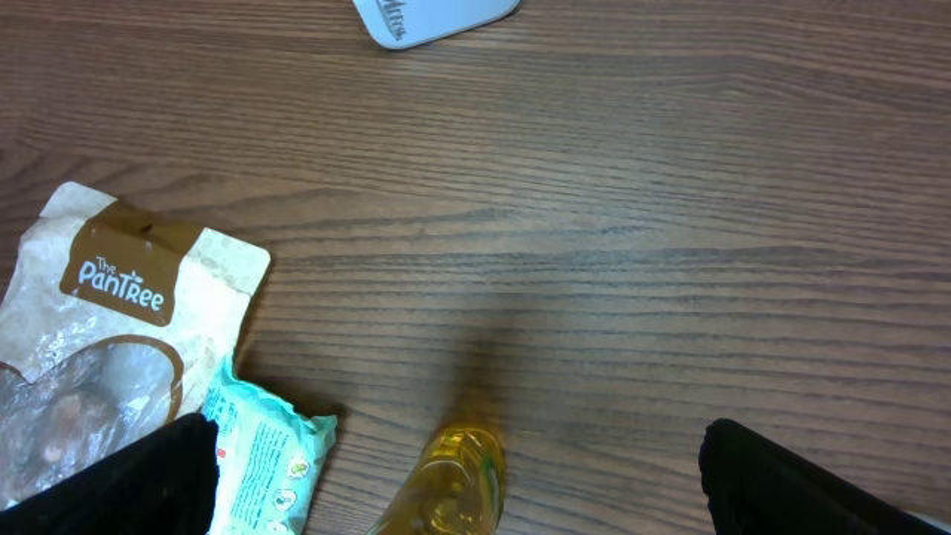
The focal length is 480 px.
**Question:** What distance separates the bottle from the camera?
(A) 119 millimeters
(B) 176 millimeters
**Answer:** (B) 176 millimeters

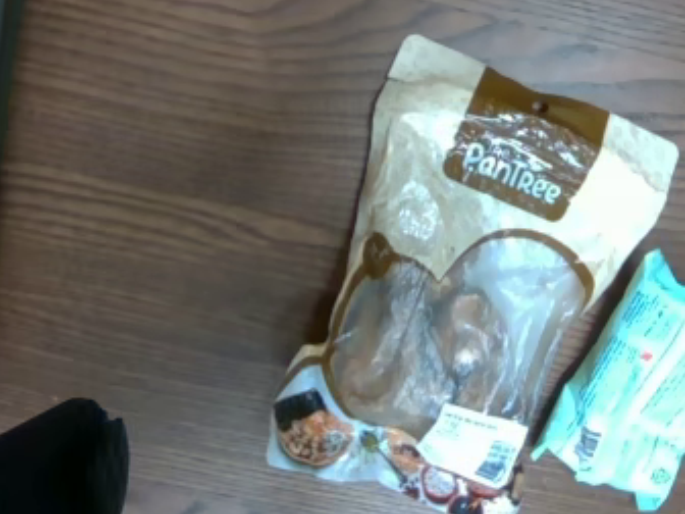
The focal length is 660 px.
**Question:** What distance separates the brown snack bag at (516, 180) from the camera?
(A) 705 millimeters
(B) 337 millimeters
**Answer:** (B) 337 millimeters

